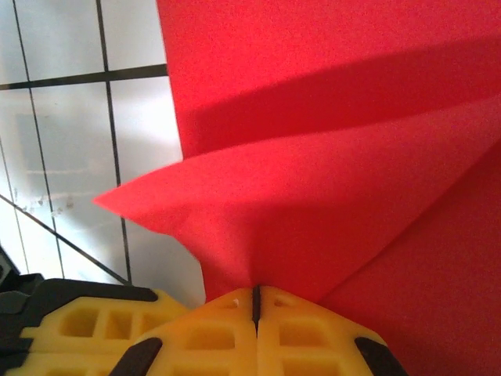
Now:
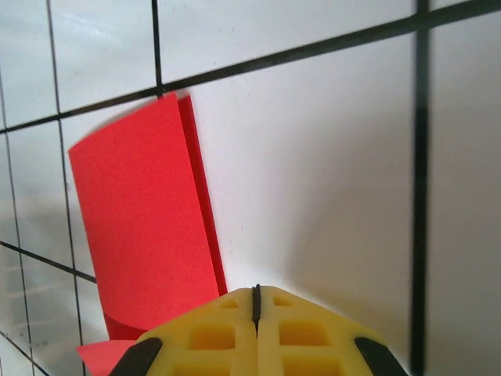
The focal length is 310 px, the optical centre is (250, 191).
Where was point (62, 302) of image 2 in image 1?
[89, 137]
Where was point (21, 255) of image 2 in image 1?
[31, 91]
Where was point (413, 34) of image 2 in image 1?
out of view
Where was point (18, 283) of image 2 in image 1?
[31, 135]
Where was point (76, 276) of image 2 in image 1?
[110, 83]
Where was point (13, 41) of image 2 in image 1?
out of view
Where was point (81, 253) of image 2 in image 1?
[118, 34]
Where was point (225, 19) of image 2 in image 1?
out of view
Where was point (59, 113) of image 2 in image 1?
out of view
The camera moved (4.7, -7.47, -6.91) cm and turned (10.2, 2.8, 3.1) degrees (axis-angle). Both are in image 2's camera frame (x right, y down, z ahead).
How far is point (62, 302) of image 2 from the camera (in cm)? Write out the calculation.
In image 1: (89, 137)
Lens distortion: small
Without the rotation = (89, 137) rotated by (-10.2, -2.8, -3.1) degrees = (70, 201)
Disparity in y = 201 − 302 = -101 px
Pixels from centre = 201 − 191 = 10 px
Depth = (focal length × move down − pixels from centre × move ahead) / disparity = (310 × (-7.47) − 10 × (-6.91)) / (-101) = (-2315.7 − (-69.1)) / (-101) = -2246.6 / (-101) = 22.2 cm
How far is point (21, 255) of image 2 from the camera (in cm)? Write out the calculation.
In image 1: (31, 91)
Lens distortion: small
Without the rotation = (31, 91) rotated by (-10.2, -2.8, -3.1) degrees = (13, 159)
Disparity in y = 159 − 255 = -96 px
Pixels from centre = 159 − 191 = -32 px
Depth = (focal length × move down − pixels from centre × move ahead) / disparity = (310 × (-7.47) − (-32) × (-6.91)) / (-96) = (-2315.7 − 221.12) / (-96) = -2536.82 / (-96) = 26.4 cm
